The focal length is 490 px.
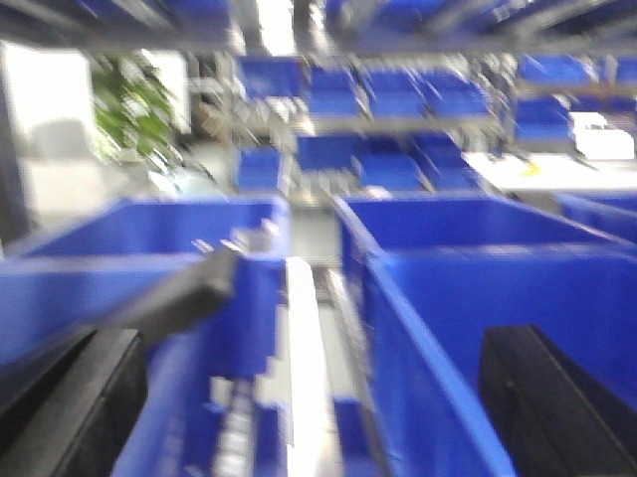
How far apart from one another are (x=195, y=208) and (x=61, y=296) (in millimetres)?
434

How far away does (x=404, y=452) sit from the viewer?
48.8 centimetres

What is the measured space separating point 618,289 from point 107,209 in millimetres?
815

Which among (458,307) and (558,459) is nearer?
(558,459)

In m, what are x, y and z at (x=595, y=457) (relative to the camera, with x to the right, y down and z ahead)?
(0.047, 0.039, 0.081)

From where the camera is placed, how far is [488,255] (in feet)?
2.08

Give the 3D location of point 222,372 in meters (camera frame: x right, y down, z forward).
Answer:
(-0.105, 0.194, 0.620)

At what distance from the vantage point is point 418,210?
39.91 inches

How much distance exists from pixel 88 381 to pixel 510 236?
38.46 inches

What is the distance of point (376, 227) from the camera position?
3.351 feet

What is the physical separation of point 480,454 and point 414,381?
0.15 metres

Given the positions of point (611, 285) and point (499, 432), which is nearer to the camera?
point (499, 432)

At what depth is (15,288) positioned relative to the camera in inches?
21.58

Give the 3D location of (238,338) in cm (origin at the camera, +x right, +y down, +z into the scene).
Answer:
(-8.4, 15.0, 61.1)

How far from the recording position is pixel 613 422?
0.280ft

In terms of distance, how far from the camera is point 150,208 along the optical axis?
955 millimetres

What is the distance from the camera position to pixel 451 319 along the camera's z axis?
0.65 metres

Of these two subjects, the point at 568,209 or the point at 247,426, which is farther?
the point at 568,209

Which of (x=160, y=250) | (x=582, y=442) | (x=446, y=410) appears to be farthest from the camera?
(x=160, y=250)

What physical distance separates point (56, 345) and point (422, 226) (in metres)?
0.98

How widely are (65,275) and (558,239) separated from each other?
2.420 feet

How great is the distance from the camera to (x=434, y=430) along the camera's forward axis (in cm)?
39.2

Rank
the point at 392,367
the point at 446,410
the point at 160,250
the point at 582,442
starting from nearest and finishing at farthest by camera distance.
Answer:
the point at 582,442
the point at 446,410
the point at 392,367
the point at 160,250
